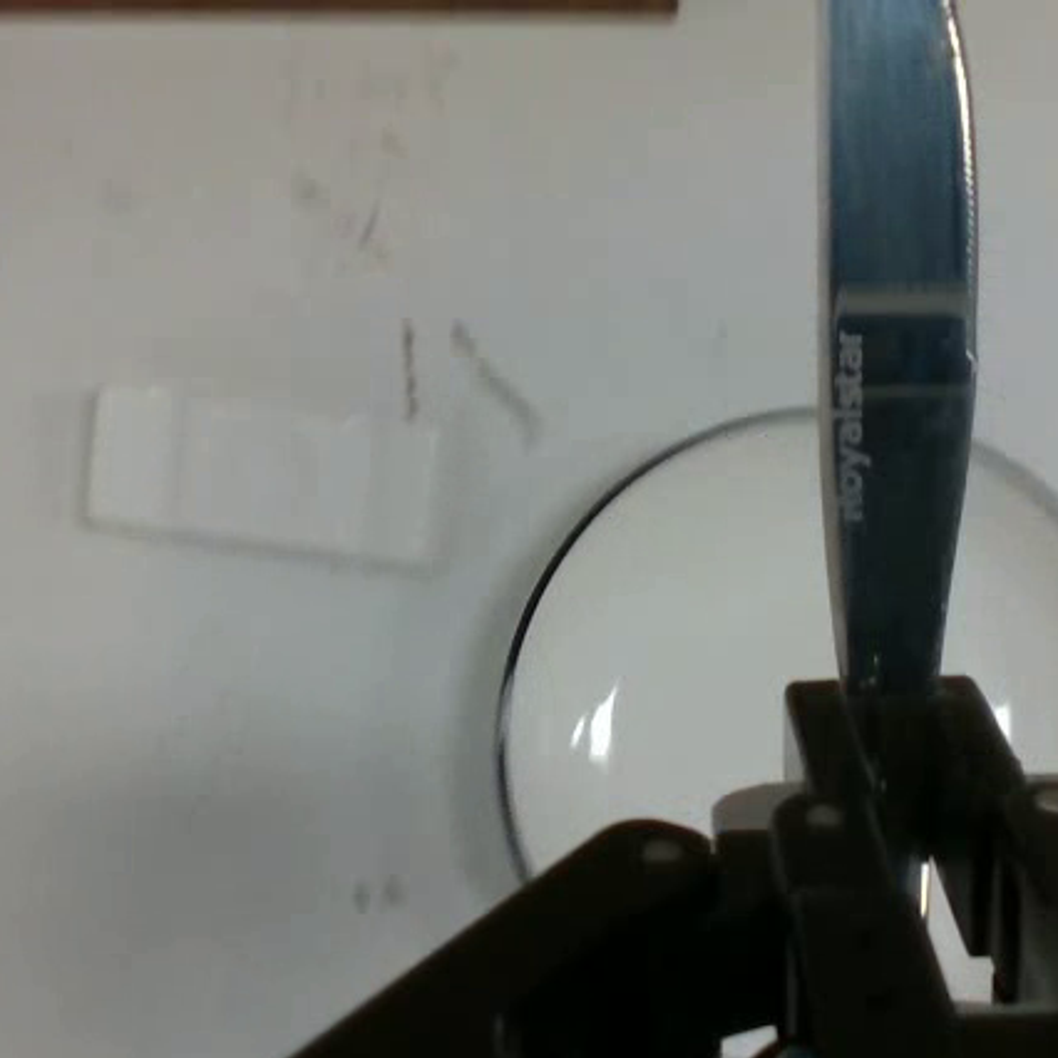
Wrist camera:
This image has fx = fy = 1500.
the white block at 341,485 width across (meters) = 0.04
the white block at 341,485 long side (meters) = 0.10
